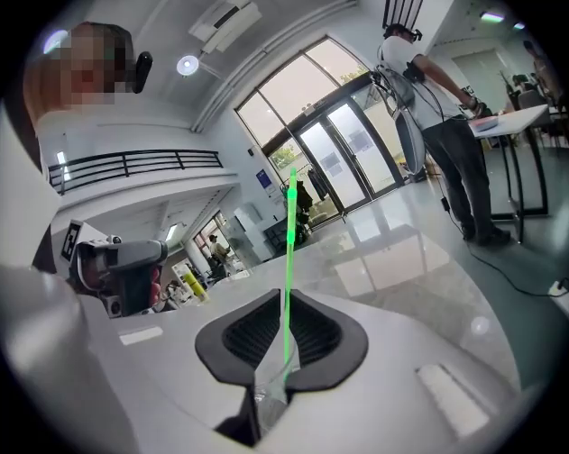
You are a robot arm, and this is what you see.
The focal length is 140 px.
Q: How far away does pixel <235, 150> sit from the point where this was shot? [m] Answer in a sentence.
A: Looking through the camera, pixel <235, 150> is about 3.36 m away.
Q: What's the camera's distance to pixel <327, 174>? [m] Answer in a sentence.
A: The image puts pixel <327, 174> at a depth of 3.00 m.
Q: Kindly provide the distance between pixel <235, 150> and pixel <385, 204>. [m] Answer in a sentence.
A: Pixel <385, 204> lies at a distance from pixel <235, 150> of about 3.85 m.
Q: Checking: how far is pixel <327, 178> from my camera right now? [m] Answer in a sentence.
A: The camera is separated from pixel <327, 178> by 3.03 m.
